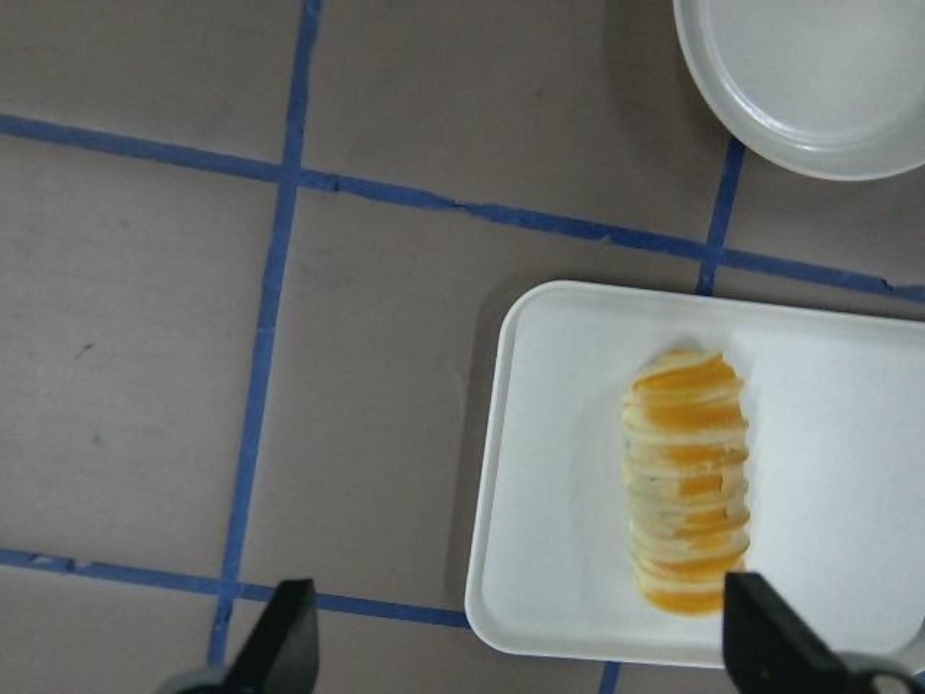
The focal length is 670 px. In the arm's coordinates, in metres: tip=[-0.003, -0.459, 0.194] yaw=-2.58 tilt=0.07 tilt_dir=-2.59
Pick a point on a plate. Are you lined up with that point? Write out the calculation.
Plate: at (833, 398)
Where the gripper would land: (461, 411)
Gap right in the image: about 0.216 m
Gap up in the image: about 0.001 m
Image right, in the arm's axes = (cos(yaw), sin(yaw)) = (cos(-2.58), sin(-2.58)) = (-0.846, -0.533)
Image up, in the arm's axes = (-sin(yaw), cos(yaw)) = (0.533, -0.846)
Move = gap right * image right + gap up * image up = 0.216 * (-0.846, -0.533) + 0.001 * (0.533, -0.846) = (-0.182, -0.116) m
Goal = tip + move = (-0.003, -0.459) + (-0.182, -0.116) = (-0.185, -0.575) m
Length of the move = sqrt((-0.182)^2 + (-0.116)^2) = 0.216 m
Lined up (within 0.02 m)? 0.216 >= 0.02, so no
